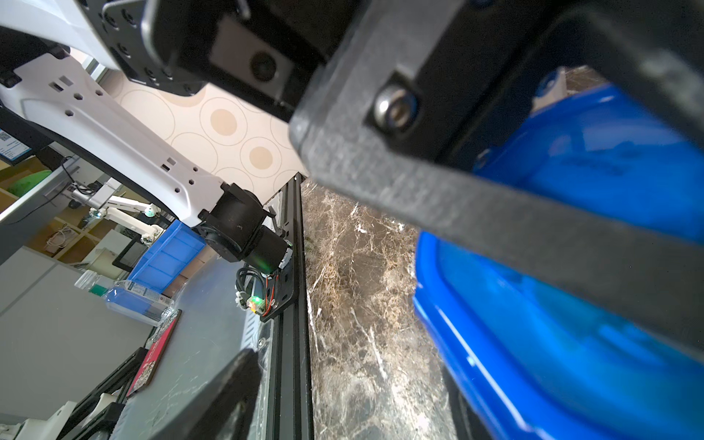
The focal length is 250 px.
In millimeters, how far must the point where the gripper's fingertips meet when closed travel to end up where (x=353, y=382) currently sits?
160

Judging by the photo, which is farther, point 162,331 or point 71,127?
point 162,331

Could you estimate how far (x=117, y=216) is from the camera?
107.2 cm

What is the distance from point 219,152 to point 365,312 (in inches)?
22.09

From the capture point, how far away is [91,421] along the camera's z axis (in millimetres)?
512

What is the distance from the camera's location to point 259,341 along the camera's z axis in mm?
342

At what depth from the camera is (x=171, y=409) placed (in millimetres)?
391

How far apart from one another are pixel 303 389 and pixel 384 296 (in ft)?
0.41

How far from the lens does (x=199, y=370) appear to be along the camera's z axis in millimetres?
405

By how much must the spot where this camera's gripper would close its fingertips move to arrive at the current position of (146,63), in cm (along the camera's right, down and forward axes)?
(-11.1, -12.9, 3.7)

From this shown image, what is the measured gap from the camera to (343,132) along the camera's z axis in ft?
0.15

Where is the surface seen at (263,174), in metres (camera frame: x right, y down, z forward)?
(-0.241, -0.112, 0.676)

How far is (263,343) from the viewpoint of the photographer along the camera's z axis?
0.34 meters

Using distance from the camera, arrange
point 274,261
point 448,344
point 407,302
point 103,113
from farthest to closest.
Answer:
1. point 274,261
2. point 103,113
3. point 407,302
4. point 448,344

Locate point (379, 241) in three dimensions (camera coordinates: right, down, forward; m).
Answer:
(0.037, 0.027, 0.316)

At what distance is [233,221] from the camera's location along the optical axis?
0.34 metres

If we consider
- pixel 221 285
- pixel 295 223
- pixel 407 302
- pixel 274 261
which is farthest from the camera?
pixel 221 285

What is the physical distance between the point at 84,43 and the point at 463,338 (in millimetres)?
229

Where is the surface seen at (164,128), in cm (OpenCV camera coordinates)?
(-43.6, -19.6, 57.5)

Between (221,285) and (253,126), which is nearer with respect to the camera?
(221,285)

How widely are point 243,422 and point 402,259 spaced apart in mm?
214

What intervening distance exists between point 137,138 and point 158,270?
1.828 feet

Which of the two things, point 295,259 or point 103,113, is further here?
point 295,259

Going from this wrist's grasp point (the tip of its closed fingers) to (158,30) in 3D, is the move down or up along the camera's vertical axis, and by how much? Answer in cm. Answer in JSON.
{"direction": "up", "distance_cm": 8.0}

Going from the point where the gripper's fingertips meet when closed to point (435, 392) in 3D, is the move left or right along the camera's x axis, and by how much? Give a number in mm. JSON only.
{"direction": "right", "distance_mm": 62}

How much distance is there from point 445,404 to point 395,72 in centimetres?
20.5

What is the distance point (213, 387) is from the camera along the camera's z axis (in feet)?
0.23
